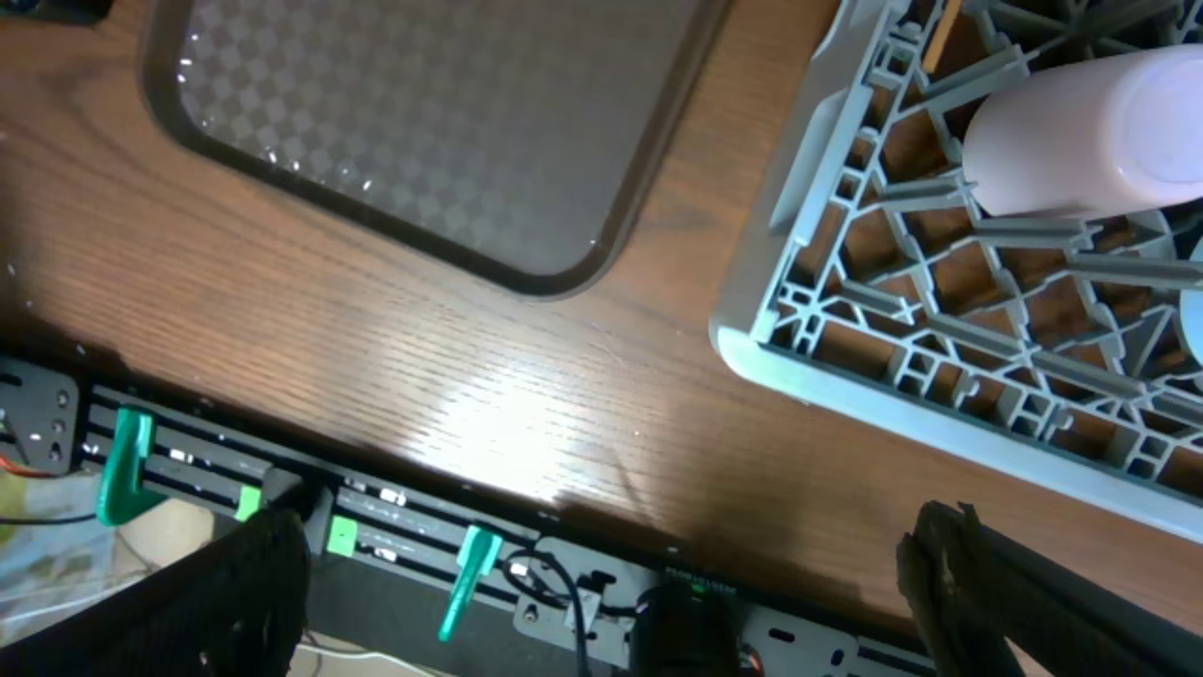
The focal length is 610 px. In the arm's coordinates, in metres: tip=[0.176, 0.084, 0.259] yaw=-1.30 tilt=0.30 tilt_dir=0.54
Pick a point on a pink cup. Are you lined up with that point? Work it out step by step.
Pink cup: at (1111, 123)
Spot straight below the gripper: (636, 330)
Error right in the picture ~ 0.179 m
Error up in the picture ~ 0.096 m
Picture right, in the arm's axes = (cos(yaw), sin(yaw)) = (cos(-1.30), sin(-1.30)) = (0.267, -0.964)
Picture up, in the arm's axes = (-sin(yaw), cos(yaw)) = (0.964, 0.267)
Move = error right * picture right + error up * picture up = 0.179 * (0.267, -0.964) + 0.096 * (0.964, 0.267) = (0.140, -0.147) m
Goal = tip + move = (0.176, 0.084) + (0.140, -0.147) = (0.316, -0.063) m
Length of the move = sqrt(0.140**2 + (-0.147)**2) = 0.203 m
Lined up (within 0.02 m)? 0.203 >= 0.02, so no
